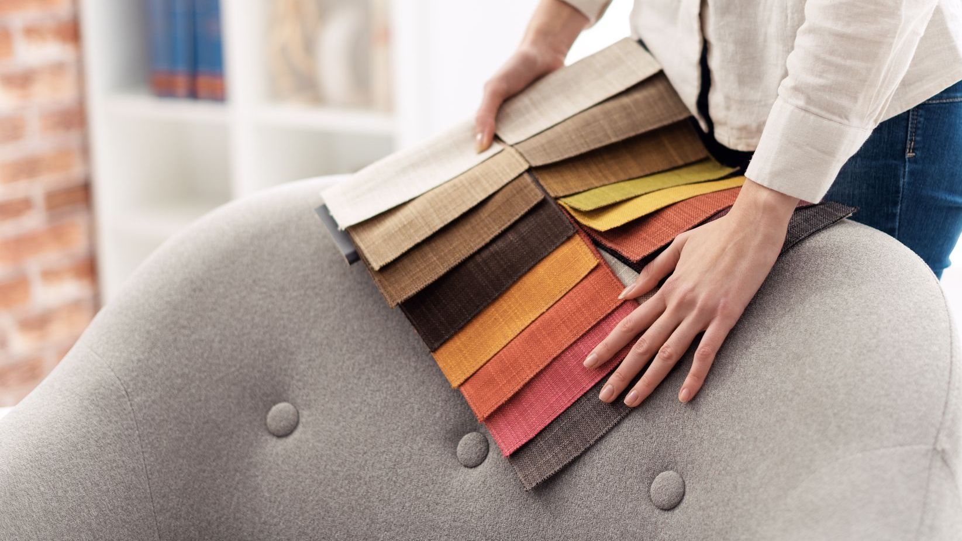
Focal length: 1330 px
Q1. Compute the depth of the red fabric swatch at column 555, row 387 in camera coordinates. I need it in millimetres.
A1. 961

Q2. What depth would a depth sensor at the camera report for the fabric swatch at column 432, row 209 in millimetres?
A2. 1017

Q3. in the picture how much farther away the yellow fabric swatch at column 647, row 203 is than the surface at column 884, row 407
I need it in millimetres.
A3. 149

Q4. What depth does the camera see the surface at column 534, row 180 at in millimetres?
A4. 1026

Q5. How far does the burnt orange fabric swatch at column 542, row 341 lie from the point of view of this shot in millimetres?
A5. 973

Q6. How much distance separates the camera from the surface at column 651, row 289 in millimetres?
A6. 947

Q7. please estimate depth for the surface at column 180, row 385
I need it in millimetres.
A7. 1012

